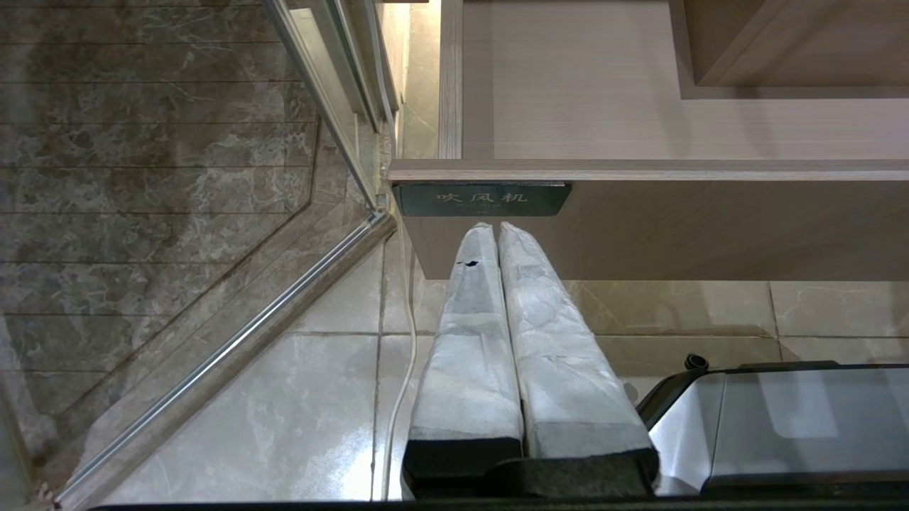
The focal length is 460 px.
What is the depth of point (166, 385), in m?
0.60
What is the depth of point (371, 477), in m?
0.58
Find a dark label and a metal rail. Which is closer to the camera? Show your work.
Dark label: pixel (481, 200), depth ≈ 25.0 cm
Metal rail: pixel (215, 356), depth ≈ 60.2 cm
Compare the depths: 25.0 < 60.2
Closer: dark label
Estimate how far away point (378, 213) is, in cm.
64.5
